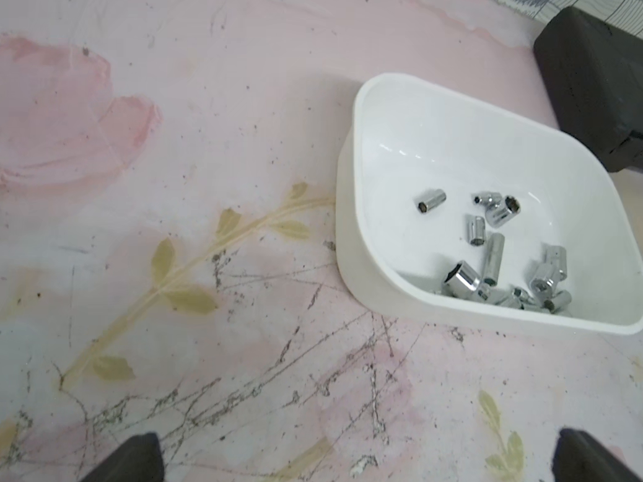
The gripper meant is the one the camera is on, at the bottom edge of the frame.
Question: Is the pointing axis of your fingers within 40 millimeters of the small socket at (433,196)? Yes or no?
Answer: No

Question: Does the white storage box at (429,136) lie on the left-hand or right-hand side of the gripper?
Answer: right

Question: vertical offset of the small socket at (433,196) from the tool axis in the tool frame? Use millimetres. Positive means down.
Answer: 57

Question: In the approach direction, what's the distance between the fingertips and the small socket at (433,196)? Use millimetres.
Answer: 270

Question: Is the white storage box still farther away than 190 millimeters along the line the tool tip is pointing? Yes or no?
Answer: Yes

